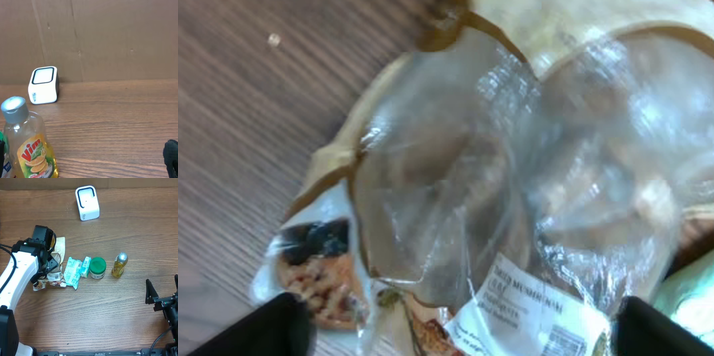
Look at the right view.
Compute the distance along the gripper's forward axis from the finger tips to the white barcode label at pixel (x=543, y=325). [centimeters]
1.1 cm
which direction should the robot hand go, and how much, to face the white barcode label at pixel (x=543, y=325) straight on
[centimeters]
Right: 2.3 cm, then down: 1.4 cm
